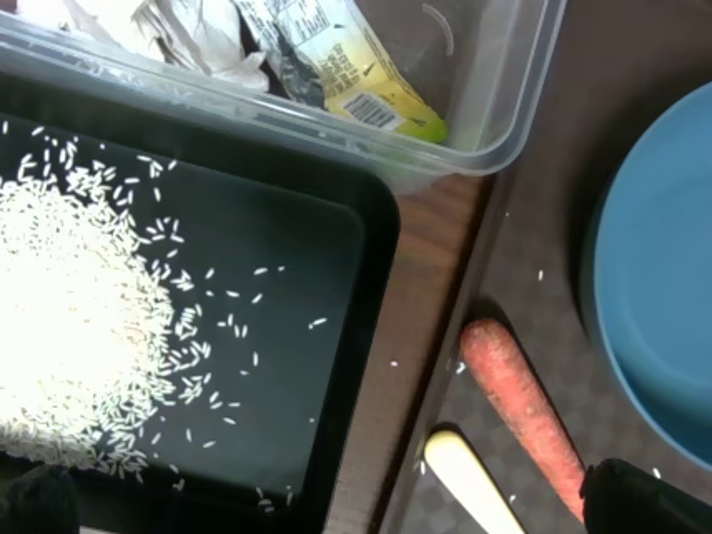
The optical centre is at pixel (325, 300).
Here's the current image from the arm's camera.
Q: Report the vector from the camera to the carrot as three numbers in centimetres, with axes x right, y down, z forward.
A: (8.4, 2.9, 27.1)
